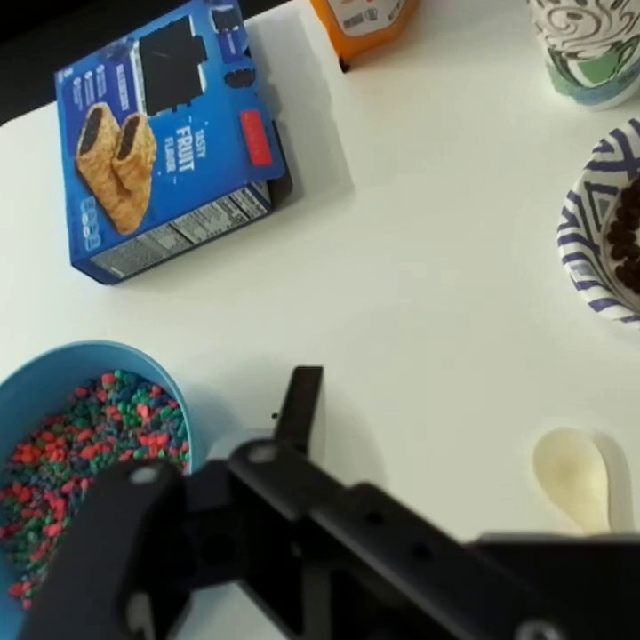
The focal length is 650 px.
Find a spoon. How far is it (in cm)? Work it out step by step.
Pixel: (569, 465)
Endpoints: (568, 428), (572, 520)
Span in pixels = sqrt((572 - 568)**2 + (520 - 428)**2) = 92 px
Real span ~ 4.7 cm
Distance from the camera = focal length * real span / span in pixels = 650 * 4.7 / 92 = 33.2 cm
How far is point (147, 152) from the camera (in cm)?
46.9
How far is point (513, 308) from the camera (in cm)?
38.9
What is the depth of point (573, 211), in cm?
36.1
